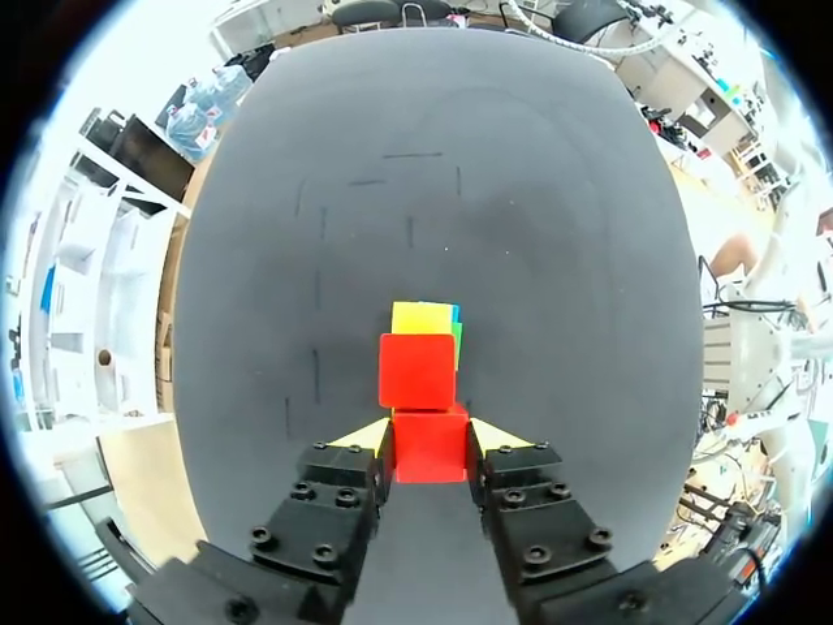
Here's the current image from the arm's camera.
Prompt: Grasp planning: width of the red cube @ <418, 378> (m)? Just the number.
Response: 0.030

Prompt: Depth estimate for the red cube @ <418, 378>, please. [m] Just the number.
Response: 0.103

